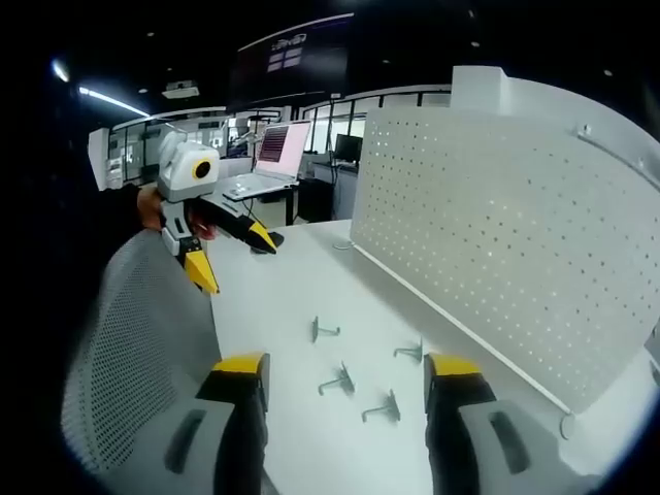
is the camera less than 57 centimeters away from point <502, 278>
yep
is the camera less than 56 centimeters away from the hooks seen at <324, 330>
yep
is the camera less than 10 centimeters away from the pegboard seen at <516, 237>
nope
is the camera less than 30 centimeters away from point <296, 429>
yep
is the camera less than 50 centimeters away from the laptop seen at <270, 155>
nope
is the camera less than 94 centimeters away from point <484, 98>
nope
